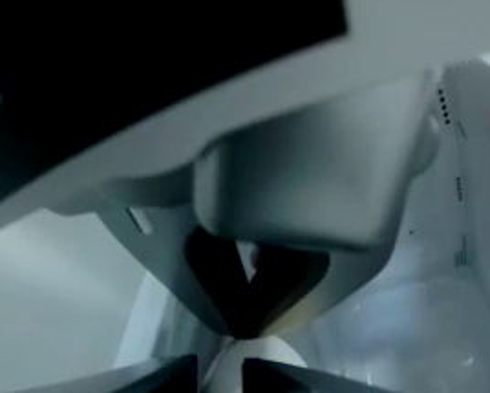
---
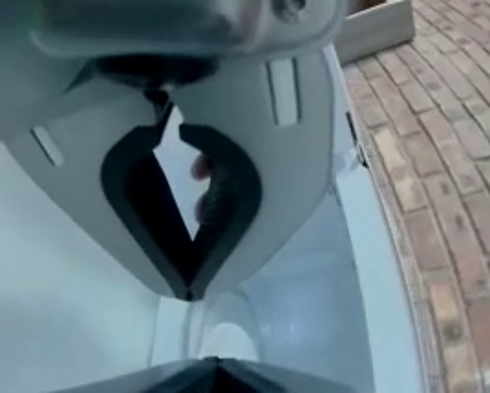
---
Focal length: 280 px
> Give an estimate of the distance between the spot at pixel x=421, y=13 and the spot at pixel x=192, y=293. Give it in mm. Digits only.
1076
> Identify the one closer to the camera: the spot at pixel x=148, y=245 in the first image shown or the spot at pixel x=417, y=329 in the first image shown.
spot at pixel x=148, y=245 in the first image shown
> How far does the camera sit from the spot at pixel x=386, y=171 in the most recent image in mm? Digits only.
536
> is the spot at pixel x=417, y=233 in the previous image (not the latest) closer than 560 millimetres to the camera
yes
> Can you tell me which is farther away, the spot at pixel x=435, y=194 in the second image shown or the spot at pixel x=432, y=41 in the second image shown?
spot at pixel x=432, y=41 in the second image shown
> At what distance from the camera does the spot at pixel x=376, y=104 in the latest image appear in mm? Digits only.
637
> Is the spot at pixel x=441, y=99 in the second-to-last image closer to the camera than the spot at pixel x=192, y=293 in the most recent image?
no
